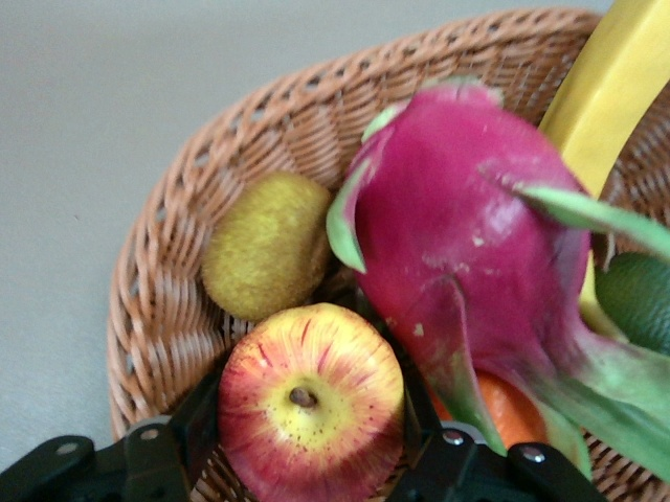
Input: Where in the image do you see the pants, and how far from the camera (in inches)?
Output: No pants in this image
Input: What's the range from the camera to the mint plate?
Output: No mint plate visible
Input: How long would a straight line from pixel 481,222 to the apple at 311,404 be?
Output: 3.2 inches
